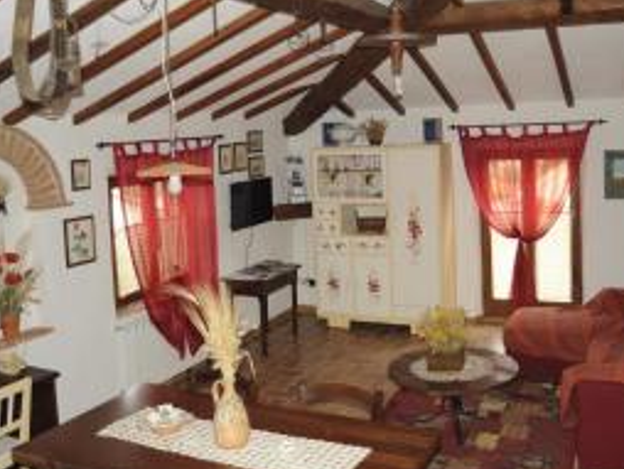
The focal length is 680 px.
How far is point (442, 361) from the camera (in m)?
4.949
